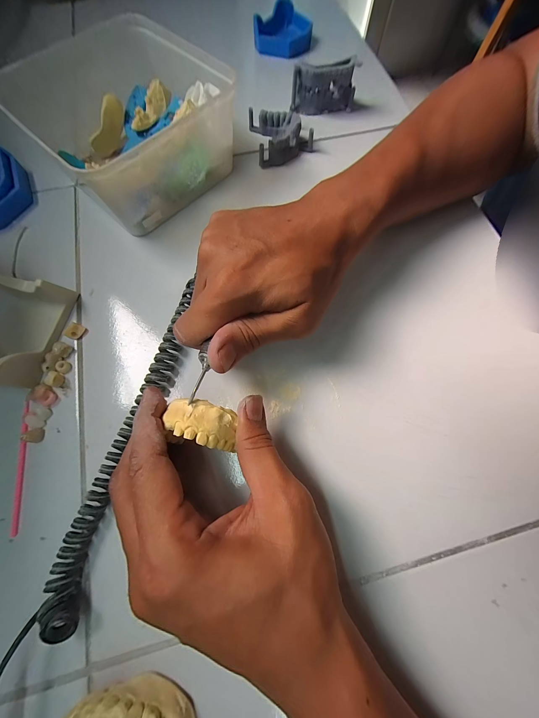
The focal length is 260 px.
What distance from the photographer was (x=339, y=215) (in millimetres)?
167

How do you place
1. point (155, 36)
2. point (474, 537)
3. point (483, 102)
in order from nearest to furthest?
point (474, 537)
point (483, 102)
point (155, 36)

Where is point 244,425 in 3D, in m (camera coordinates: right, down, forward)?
(-0.016, 0.041, 0.157)

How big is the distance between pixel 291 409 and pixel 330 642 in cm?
12.2

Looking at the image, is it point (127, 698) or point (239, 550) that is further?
point (127, 698)

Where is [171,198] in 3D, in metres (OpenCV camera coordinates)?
(-0.093, -0.151, 0.242)

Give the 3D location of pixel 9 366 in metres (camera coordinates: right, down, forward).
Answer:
(-0.186, 0.005, 0.184)

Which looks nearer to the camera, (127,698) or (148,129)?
(127,698)

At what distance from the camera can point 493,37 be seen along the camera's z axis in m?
1.229

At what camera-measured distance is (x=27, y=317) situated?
217 mm

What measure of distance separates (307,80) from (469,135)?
181mm

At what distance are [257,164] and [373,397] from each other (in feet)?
0.873

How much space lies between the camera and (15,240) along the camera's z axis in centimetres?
24.7

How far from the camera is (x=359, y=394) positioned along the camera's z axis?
0.669 feet

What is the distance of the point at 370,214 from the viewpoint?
0.173 meters

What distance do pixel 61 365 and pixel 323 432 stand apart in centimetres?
21.5

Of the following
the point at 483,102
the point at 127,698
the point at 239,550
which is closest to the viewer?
the point at 239,550

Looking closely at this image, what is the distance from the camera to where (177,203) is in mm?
249

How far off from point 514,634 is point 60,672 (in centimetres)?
27.5

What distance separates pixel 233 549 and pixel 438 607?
0.487 feet

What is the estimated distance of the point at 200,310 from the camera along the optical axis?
15.7cm

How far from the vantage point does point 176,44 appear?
226mm

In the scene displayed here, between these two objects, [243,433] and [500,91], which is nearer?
[243,433]
